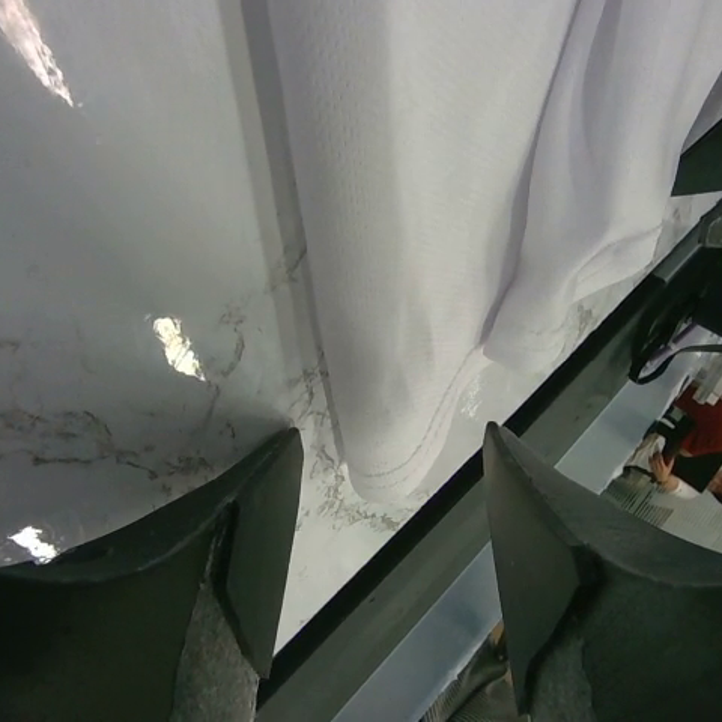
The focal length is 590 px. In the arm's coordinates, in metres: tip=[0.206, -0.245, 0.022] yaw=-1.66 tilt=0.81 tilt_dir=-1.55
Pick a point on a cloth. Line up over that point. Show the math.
Cloth: pixel (486, 149)
Where the gripper would land: (377, 429)
Offset right in the picture ~ 0.050 m
Offset up in the picture ~ 0.054 m
Picture right, in the arm's axes = (cos(yaw), sin(yaw)) = (cos(-1.66), sin(-1.66)) = (-0.089, -0.996)
Picture up, in the arm's axes = (-sin(yaw), cos(yaw)) = (0.996, -0.089)
Move = offset right * picture right + offset up * picture up = 0.050 * (-0.089, -0.996) + 0.054 * (0.996, -0.089) = (0.049, -0.055) m
Target = tip + move = (0.206, -0.245) + (0.049, -0.055) = (0.255, -0.300) m
Distance to move = sqrt(0.049**2 + (-0.055)**2) = 0.074 m
Lined up to begin with (within 0.02 m)? 0.074 >= 0.02, so no
